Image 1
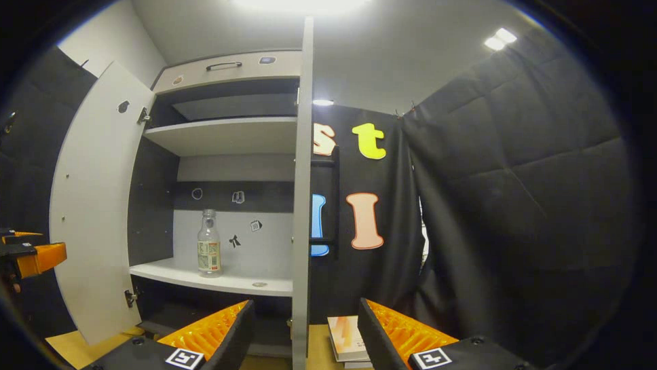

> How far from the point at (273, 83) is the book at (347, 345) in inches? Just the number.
36.3
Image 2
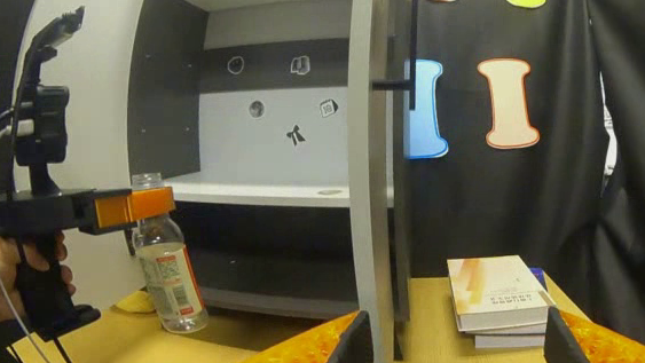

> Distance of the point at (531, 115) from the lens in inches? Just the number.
34.6
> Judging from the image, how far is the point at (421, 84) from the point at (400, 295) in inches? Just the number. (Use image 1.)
58.2
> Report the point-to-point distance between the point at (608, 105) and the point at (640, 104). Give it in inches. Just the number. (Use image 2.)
6.2
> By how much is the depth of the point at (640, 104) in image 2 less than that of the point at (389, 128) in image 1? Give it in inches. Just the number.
23.3
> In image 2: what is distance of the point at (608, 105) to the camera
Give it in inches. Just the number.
31.2
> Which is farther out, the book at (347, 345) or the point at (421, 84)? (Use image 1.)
point at (421, 84)
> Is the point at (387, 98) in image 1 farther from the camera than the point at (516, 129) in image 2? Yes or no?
Yes
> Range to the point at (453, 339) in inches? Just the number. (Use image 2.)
24.6
